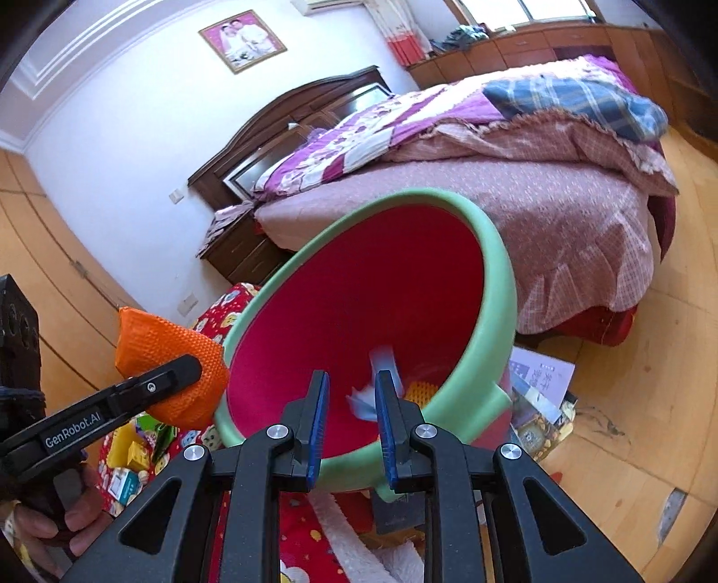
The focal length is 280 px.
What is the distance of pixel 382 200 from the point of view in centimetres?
24.2

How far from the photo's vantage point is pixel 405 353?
1.108 ft

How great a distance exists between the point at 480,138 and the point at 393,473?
58.3 centimetres

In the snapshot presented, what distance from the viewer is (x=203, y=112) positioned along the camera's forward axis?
4.902 feet

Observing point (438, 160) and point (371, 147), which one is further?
point (371, 147)

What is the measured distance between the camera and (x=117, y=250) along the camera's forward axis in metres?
1.444

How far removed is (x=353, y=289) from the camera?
30.4cm

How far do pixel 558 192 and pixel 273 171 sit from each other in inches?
63.60

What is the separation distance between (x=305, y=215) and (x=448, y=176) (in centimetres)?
65.0

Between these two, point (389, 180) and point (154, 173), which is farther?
point (154, 173)

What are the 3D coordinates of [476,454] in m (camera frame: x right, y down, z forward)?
(0.038, 0.045, 0.070)

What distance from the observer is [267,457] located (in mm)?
65

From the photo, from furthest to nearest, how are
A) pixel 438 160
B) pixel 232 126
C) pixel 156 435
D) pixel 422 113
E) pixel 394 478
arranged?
1. pixel 232 126
2. pixel 422 113
3. pixel 438 160
4. pixel 156 435
5. pixel 394 478

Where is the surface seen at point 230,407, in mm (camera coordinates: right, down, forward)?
(-91, 76, 184)

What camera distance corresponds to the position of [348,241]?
0.923ft

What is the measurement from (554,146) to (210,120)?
2208 millimetres

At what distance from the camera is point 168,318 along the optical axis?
1797mm
